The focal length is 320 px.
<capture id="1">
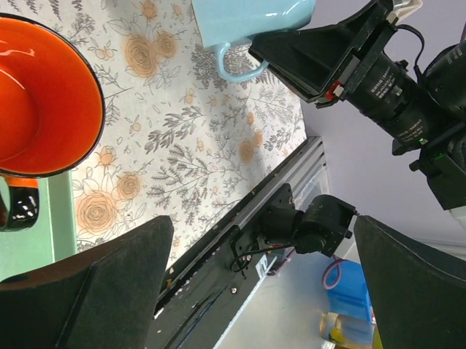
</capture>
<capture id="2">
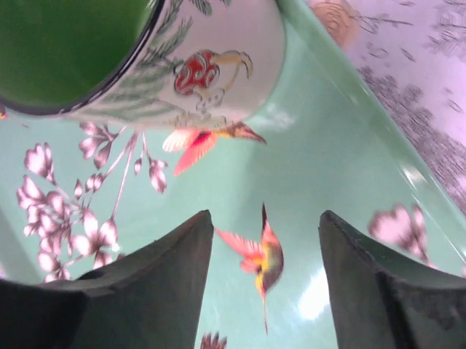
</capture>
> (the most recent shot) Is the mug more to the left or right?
left
